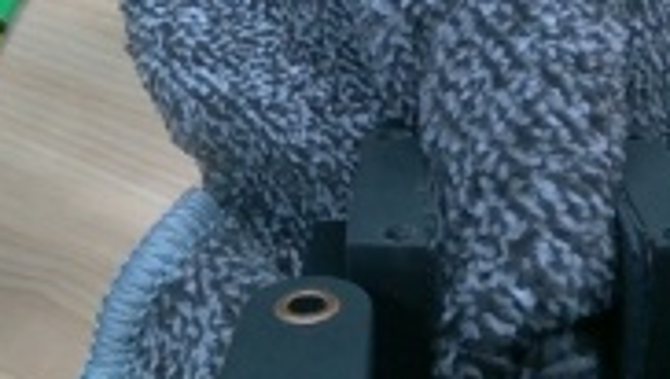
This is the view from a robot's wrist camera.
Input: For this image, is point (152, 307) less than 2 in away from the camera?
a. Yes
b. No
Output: b. No
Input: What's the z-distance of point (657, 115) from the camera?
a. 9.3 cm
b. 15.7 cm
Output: a. 9.3 cm
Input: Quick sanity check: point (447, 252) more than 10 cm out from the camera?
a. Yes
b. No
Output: b. No
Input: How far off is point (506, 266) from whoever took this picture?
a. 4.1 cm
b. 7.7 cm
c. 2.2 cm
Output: b. 7.7 cm
